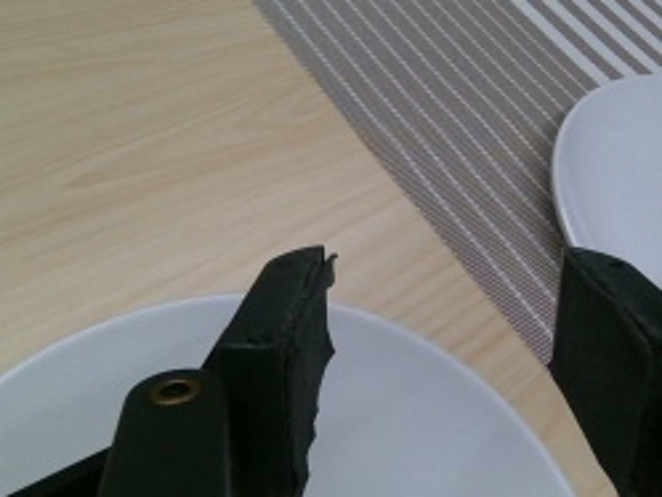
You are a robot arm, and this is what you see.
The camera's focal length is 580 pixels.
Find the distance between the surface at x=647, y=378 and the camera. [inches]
Somewhere near 2.7 in.
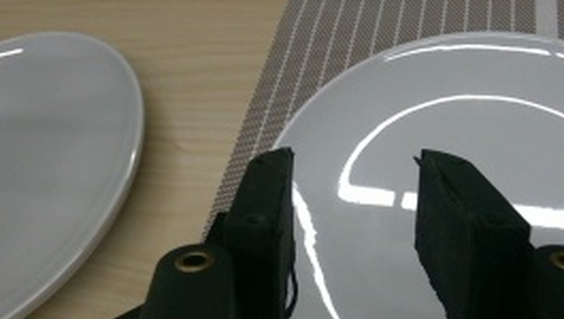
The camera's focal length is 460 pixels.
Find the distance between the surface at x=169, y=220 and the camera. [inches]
Somewhere near 9.4 in.
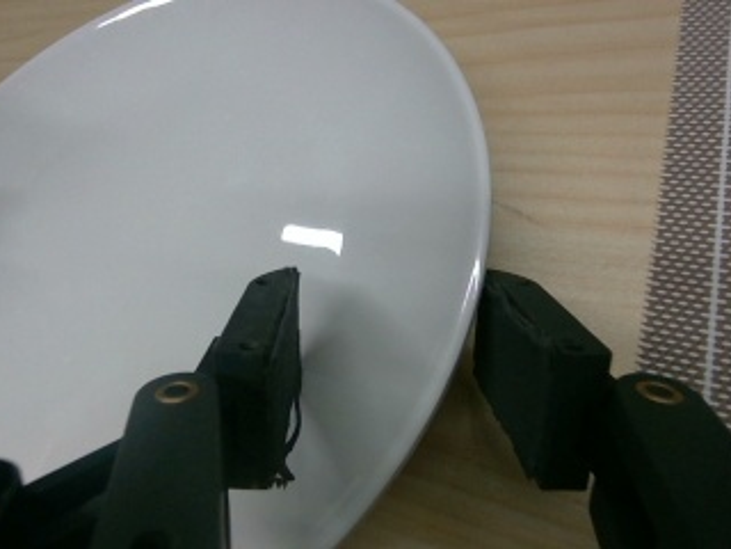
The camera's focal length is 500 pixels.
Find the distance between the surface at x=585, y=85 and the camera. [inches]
Somewhere near 5.8 in.
